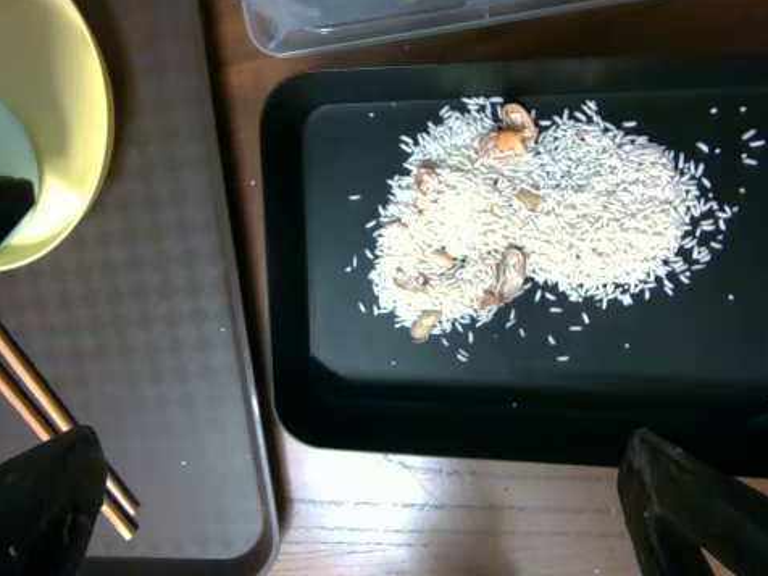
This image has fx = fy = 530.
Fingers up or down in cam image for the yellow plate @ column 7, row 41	Up.
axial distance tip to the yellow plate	25.4 cm.
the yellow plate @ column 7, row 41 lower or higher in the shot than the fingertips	Higher.
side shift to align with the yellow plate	Left by 20.1 cm.
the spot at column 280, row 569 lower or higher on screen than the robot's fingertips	Lower.
